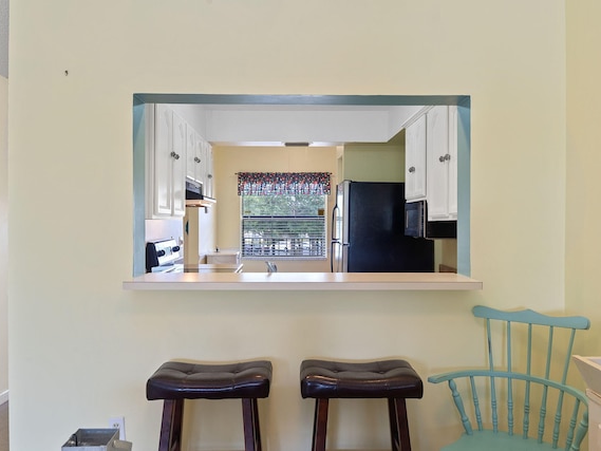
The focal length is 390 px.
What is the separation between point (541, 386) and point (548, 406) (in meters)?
0.10

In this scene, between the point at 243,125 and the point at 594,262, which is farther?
the point at 243,125

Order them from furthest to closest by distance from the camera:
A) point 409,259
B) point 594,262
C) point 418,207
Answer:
point 409,259 → point 418,207 → point 594,262

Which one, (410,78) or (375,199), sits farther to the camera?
(375,199)

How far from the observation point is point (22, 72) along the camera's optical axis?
69.1 inches

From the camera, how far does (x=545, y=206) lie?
1.78 meters

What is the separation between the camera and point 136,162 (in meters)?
1.81

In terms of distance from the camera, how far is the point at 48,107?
1760 mm

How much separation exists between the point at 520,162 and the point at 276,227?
12.9 feet

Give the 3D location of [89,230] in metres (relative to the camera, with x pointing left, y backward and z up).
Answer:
(0.96, -1.78, -0.02)

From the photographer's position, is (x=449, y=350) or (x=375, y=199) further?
(x=375, y=199)

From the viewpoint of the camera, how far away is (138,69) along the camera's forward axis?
176 cm

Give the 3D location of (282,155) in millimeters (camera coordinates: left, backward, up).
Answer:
(245, -5320, 958)

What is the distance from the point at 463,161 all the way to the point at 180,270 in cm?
215

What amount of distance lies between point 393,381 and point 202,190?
8.50 feet

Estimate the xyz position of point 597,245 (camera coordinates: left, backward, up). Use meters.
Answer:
(-1.22, -1.57, -0.08)

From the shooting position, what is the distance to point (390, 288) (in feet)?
5.28

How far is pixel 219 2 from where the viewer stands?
69.2 inches

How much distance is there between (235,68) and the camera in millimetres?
1764

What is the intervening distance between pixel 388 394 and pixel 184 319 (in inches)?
37.9

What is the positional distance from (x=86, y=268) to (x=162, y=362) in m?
0.55

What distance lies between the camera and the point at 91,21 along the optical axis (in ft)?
5.75

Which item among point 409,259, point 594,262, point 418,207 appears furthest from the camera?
point 409,259
